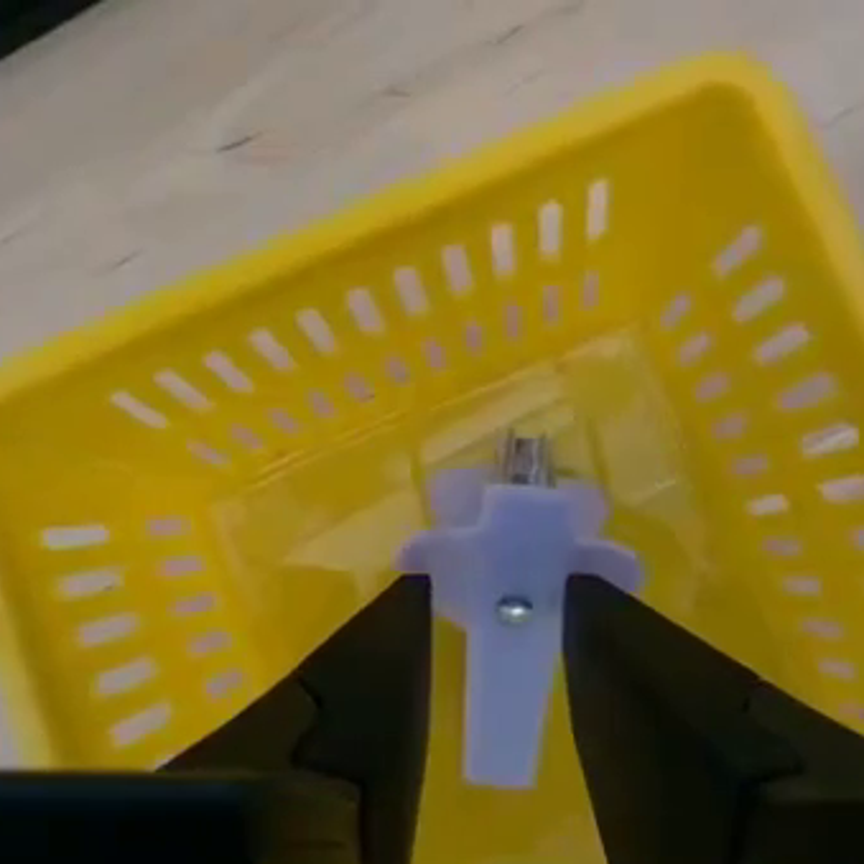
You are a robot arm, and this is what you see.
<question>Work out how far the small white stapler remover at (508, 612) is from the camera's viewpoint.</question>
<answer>4.6 in</answer>
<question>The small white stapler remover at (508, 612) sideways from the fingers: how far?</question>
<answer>right 0.1 in</answer>
